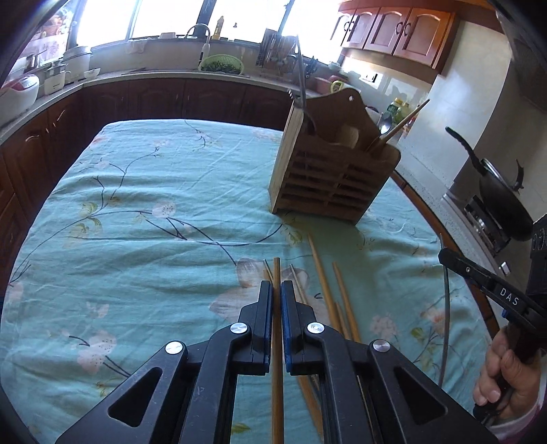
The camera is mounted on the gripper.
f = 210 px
How far is the table at (137, 222) from where the picture was taken?
A) 14.9 in B) 5.1 in C) 25.6 in D) 8.7 in
Answer:
D)
how far is it the spot at pixel (336, 236) to the table at (137, 222)
A) 6.5 in B) 30.2 in C) 18.1 in D) 10.8 in
Answer:
D)
Can you tell how far the slatted wooden utensil holder at (328, 177) is from the camera?
A) 5.7 in B) 10.6 in
Answer:
B)
I want to know how far the spot at pixel (410, 173) is from the camera.
A) 19.6 in B) 5.6 in C) 10.5 in
Answer:
A)
